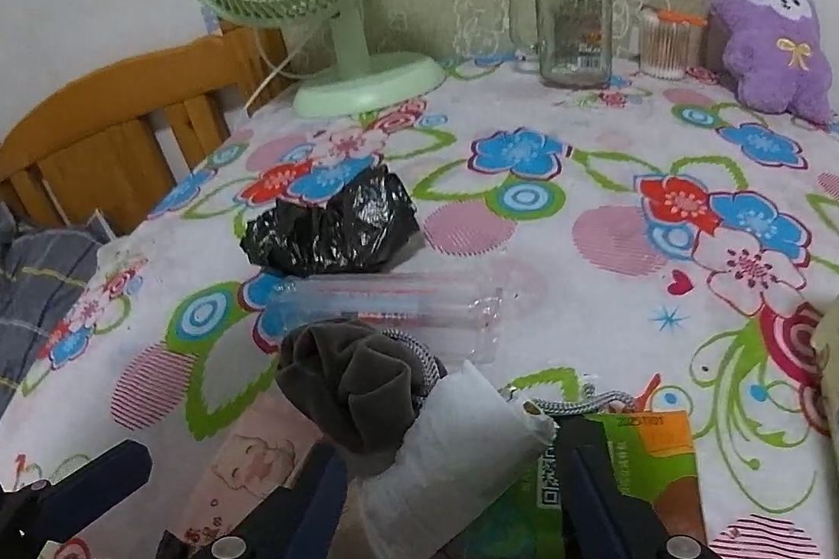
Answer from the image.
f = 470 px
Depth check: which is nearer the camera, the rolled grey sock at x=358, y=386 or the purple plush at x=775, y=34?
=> the rolled grey sock
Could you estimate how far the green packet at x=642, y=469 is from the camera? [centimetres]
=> about 13.4 cm
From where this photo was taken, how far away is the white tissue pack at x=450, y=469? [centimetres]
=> about 12.4 cm
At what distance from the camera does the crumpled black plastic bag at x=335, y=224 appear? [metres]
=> about 0.236 m
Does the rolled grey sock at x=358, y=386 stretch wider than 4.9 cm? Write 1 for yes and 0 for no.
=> 0
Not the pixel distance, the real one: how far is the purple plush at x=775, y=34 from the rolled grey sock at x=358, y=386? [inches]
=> about 20.2 in
